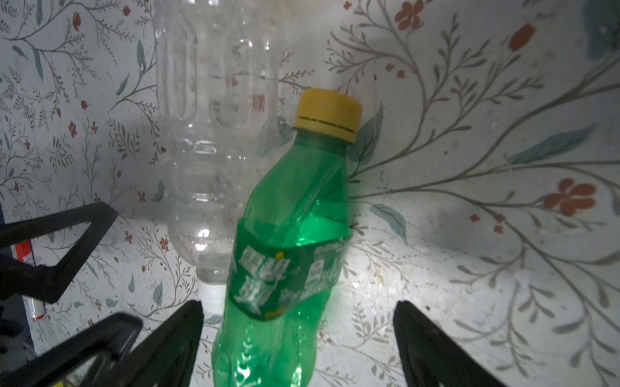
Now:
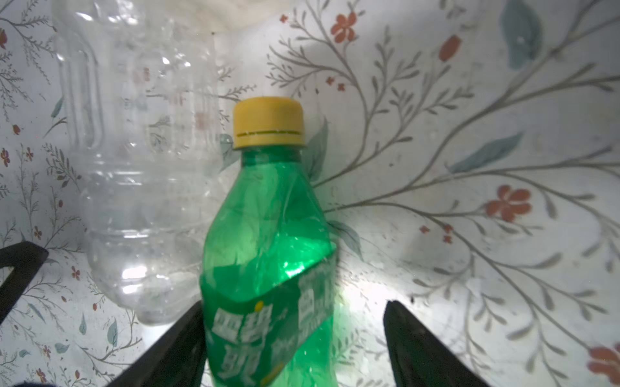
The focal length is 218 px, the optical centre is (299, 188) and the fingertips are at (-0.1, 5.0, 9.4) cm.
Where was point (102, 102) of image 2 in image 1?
[196, 78]
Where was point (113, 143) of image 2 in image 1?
[200, 115]
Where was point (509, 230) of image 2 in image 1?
[567, 224]
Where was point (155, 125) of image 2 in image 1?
[232, 101]
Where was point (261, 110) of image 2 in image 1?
[326, 102]
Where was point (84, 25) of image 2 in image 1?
[187, 7]
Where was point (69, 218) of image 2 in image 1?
[126, 188]
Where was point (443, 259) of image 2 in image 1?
[491, 249]
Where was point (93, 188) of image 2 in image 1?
[179, 155]
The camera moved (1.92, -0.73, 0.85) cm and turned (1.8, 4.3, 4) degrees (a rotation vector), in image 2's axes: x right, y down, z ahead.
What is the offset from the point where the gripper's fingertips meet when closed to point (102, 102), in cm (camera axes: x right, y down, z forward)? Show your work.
Same point in image 1: (196, 78)
Lens distortion: small
With the camera's turn undone = (196, 78) rotated by (-1.8, -4.3, -4) degrees = (169, 90)
Parallax in x = 169 - 102 = 67 px
Pixels from centre = 169 - 299 = -130 px
Depth = (focal length * move right - pixels from centre * move ahead) / parallax = (218 * 1.92 - (-130) * 0.85) / 67 = (418.56 - (-110.5)) / 67 = 529.06 / 67 = 7.9 cm
Right of the camera = (x - centre x) * depth / focal length = (102 - 299) * 7.9 / 218 = -7.1 cm
Down from the camera = (y - centre y) * depth / focal length = (102 - 188) * 7.9 / 218 = -3.1 cm
Offset = (right, down, depth) - fingertips = (-7.1, -3.1, 7.9) - (-0.1, 5.0, 9.4) = (-7.0, -8.1, -1.5) cm
Is that point where the fingertips would close? no
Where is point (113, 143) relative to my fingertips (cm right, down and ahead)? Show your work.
Same point in image 1: (200, 115)
Lens distortion: small
With the camera's turn undone = (200, 115) rotated by (-1.8, -4.3, -4) degrees = (176, 128)
Parallax in x = 176 - 113 = 63 px
Pixels from centre = 176 - 299 = -123 px
Depth = (focal length * move right - pixels from centre * move ahead) / parallax = (218 * 1.92 - (-123) * 0.85) / 63 = (418.56 - (-104.55)) / 63 = 523.11 / 63 = 8.3 cm
Right of the camera = (x - centre x) * depth / focal length = (113 - 299) * 8.3 / 218 = -7.1 cm
Down from the camera = (y - centre y) * depth / focal length = (143 - 188) * 8.3 / 218 = -1.7 cm
Offset = (right, down, depth) - fingertips = (-7.1, -1.7, 8.3) - (-0.1, 5.0, 9.4) = (-7.0, -6.7, -1.1) cm
Is that point where the fingertips would close? no
